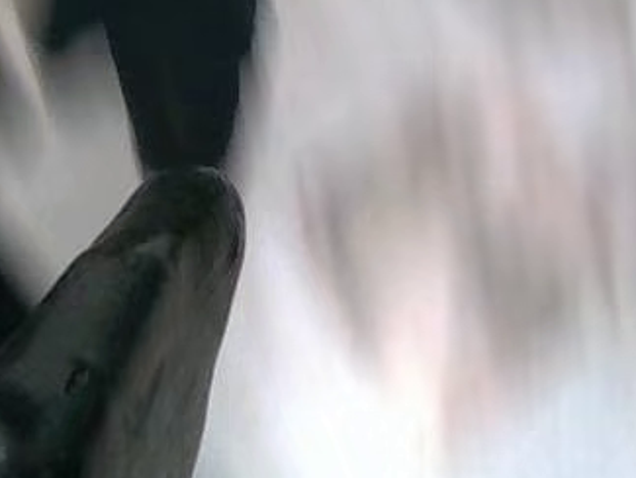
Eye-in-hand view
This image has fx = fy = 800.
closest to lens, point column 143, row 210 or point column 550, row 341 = Point column 143, row 210
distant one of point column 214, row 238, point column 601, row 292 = Point column 601, row 292
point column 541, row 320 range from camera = 0.854 m
